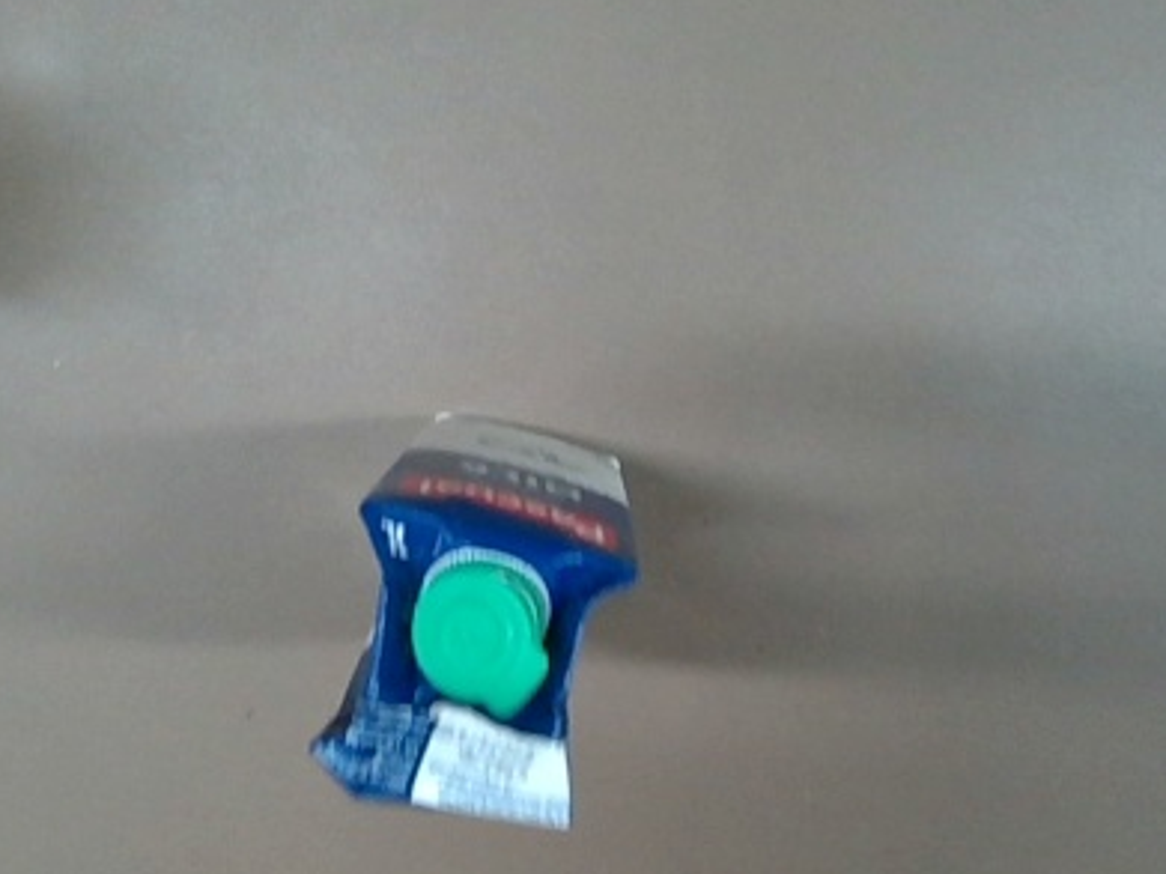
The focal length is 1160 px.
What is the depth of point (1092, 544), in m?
0.468
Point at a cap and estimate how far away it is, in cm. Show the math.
Location: (481, 618)
Endpoints: (477, 704), (484, 552)
Size in the image = √((484 - 477)² + (704 - 552)²) = 152 px
Actual size ≈ 3.6 cm
Depth = focal length · actual size / size in the image = 1160 · 3.6 / 152 = 27.5 cm
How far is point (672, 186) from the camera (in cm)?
43.7
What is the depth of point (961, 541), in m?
0.469
